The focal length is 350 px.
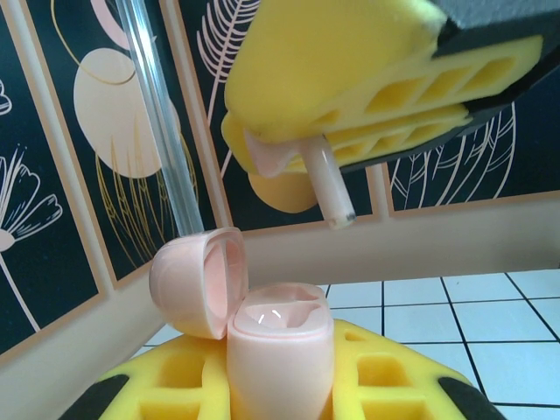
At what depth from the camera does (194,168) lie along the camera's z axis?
0.782 meters

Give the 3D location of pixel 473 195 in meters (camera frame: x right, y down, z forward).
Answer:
(0.360, -0.030, 0.632)

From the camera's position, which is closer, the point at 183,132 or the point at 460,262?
the point at 460,262

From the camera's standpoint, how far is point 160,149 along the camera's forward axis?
29.88 inches

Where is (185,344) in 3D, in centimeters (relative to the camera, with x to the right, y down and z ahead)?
(-2.0, 2.9, 7.4)

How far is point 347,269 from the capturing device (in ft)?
2.410

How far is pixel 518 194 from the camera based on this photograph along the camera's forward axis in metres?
0.611

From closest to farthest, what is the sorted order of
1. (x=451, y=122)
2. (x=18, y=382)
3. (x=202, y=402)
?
1. (x=202, y=402)
2. (x=451, y=122)
3. (x=18, y=382)

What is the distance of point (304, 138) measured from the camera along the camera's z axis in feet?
0.229

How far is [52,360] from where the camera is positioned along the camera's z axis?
0.475 meters

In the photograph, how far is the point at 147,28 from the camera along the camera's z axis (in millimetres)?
715

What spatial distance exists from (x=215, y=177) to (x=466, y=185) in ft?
1.665

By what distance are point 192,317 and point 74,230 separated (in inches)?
22.03

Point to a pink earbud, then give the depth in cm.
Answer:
(328,188), 6.9 cm

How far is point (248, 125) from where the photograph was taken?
6.7cm

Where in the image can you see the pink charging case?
[278, 346]

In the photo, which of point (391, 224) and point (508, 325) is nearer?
point (508, 325)

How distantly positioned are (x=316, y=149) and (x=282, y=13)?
0.025 metres

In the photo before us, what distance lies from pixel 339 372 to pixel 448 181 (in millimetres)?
656
